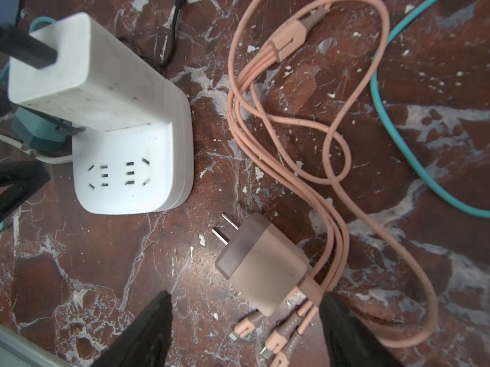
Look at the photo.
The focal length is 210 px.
- Placing cropped thumbnails of the white charger and the plug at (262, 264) side by side in their original left-to-right order, which would be at the left end, the plug or the white charger?
= the white charger
- Rotate the picture 270 degrees clockwise. Does the white charger end up below or above the plug?
= below
- After turning the picture upside down, would the white charger end up nearer the bottom edge than the plug?
= yes
